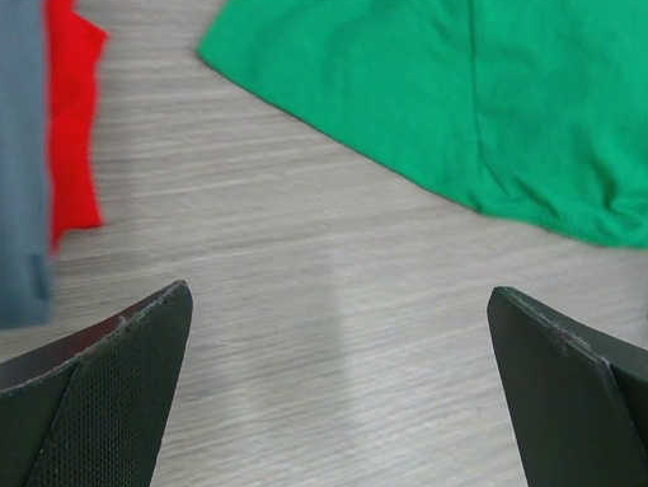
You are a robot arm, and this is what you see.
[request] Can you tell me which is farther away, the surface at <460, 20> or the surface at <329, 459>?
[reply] surface at <460, 20>
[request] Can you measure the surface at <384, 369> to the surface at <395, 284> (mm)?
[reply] 46
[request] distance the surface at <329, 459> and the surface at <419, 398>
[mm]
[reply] 56
